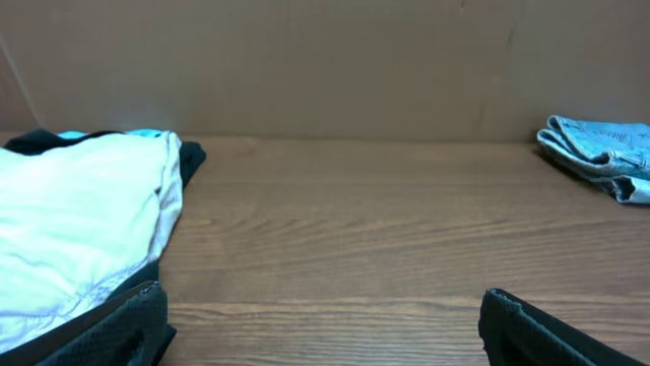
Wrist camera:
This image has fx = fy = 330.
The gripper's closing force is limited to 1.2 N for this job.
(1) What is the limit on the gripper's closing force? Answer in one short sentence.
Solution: The closing force is limited to 1.2 N.
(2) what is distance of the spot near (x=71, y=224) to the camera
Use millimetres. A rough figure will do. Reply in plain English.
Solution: That's 297 millimeters.
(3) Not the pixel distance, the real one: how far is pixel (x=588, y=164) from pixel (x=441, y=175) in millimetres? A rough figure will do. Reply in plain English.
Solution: About 227 millimeters, straight-line.
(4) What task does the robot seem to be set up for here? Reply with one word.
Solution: Folding
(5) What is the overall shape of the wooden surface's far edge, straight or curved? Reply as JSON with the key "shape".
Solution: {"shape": "straight"}
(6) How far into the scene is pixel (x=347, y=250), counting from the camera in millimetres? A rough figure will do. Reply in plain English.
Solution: The depth is 359 millimeters.
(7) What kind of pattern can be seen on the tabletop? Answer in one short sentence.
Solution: The tabletop has a streaky wood grain pattern.
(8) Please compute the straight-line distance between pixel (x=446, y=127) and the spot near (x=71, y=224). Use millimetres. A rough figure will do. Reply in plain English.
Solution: Just about 585 millimeters.
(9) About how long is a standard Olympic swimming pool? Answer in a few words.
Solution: About 50 metres
